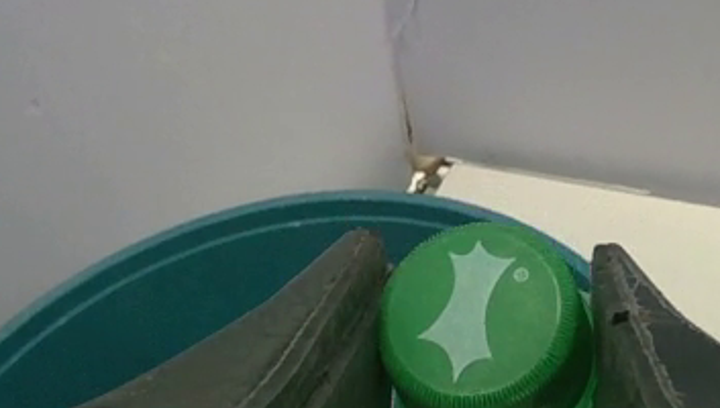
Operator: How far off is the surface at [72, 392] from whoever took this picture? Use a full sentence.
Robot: The camera sees the surface at [72, 392] at a depth of 0.344 metres.
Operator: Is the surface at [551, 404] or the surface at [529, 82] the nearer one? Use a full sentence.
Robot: Of the surface at [551, 404] and the surface at [529, 82], the camera is closer to the surface at [551, 404].
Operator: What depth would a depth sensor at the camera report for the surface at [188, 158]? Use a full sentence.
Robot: The surface at [188, 158] lies at roughly 0.525 metres from the camera.
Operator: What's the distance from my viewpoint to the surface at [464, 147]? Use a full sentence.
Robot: Along the camera's viewing axis, the surface at [464, 147] is 0.776 metres out.
